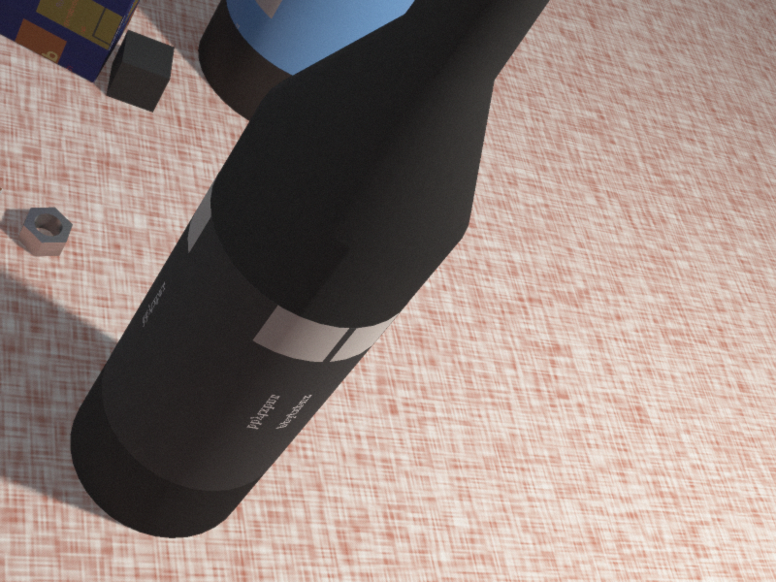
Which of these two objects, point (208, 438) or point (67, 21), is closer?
point (208, 438)

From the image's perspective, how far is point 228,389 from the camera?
42.9cm

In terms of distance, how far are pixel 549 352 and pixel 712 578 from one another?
14.1 centimetres

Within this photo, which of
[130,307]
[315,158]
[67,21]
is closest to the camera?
[315,158]

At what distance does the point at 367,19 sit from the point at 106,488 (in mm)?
267

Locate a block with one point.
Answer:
[141, 71]

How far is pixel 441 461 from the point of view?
1.960ft

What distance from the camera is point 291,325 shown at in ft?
1.32

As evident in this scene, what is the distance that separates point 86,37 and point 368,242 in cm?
29.8

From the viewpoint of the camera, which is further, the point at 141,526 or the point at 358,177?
the point at 141,526

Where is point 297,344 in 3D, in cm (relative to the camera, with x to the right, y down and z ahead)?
(-2.9, 1.7, 40.9)

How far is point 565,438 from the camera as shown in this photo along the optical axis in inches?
25.45

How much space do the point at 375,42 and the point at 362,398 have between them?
0.26 meters

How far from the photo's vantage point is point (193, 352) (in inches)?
16.79

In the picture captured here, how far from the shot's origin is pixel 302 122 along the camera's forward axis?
1.222 feet

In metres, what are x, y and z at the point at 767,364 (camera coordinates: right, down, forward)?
(0.228, 0.044, 0.769)

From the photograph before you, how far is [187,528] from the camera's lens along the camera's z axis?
0.50m

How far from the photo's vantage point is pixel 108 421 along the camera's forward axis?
1.560 ft
